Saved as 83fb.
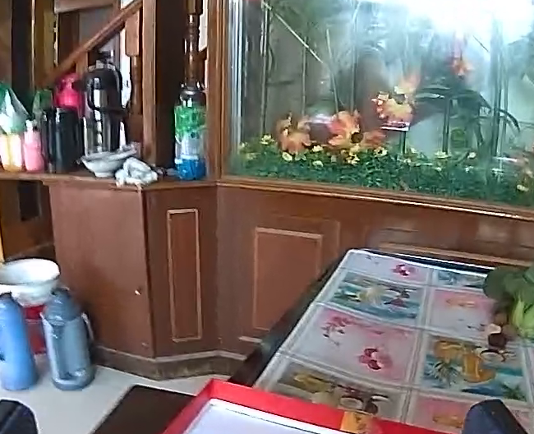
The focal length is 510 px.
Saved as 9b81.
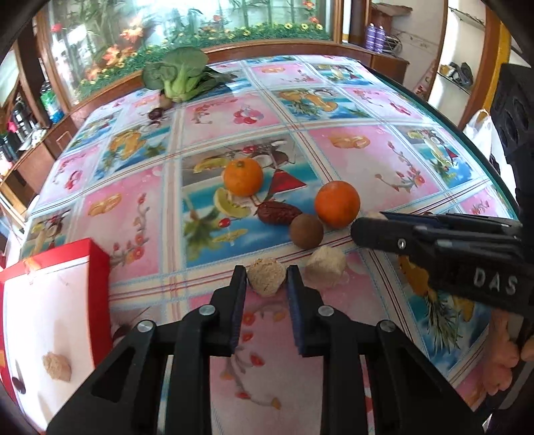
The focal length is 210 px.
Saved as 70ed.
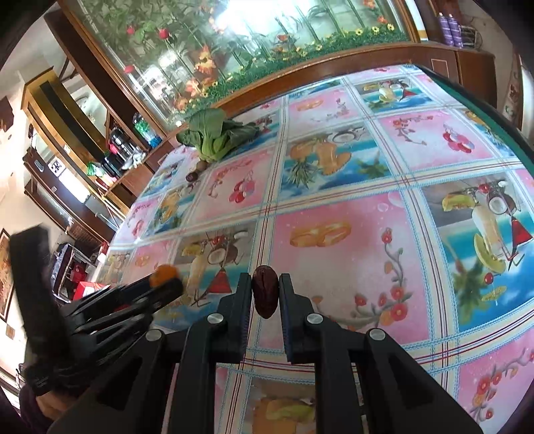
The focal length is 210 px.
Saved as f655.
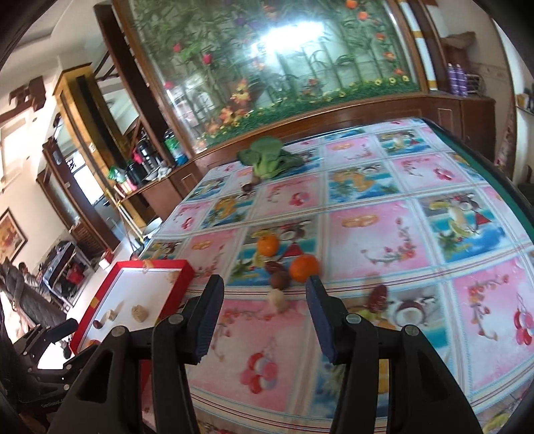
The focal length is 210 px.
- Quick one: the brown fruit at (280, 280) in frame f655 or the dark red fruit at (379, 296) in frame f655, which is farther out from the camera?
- the brown fruit
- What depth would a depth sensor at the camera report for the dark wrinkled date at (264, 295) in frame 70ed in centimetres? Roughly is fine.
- 11 centimetres
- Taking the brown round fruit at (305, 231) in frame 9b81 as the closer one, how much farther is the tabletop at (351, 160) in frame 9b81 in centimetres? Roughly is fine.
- 6 centimetres
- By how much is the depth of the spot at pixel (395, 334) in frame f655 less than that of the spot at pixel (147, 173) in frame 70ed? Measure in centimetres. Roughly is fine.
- 125 centimetres
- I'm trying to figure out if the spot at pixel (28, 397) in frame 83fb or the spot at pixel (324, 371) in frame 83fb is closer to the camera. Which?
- the spot at pixel (324, 371) in frame 83fb
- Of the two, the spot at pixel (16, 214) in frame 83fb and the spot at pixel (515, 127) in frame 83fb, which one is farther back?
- the spot at pixel (16, 214) in frame 83fb
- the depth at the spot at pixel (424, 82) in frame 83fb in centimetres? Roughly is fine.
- 143 centimetres
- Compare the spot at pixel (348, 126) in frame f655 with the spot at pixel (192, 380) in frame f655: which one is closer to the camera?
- the spot at pixel (192, 380) in frame f655
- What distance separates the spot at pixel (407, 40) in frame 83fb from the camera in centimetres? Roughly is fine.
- 141 centimetres
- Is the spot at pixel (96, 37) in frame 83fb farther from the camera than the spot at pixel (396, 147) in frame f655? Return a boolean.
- true
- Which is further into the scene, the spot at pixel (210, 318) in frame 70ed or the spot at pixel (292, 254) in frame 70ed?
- the spot at pixel (292, 254) in frame 70ed
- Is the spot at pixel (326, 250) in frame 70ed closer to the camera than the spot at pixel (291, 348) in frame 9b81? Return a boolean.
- false
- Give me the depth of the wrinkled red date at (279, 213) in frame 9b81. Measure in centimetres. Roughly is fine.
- 14 centimetres
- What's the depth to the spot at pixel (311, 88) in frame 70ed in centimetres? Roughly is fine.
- 37 centimetres
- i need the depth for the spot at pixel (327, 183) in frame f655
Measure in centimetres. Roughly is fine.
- 37 centimetres
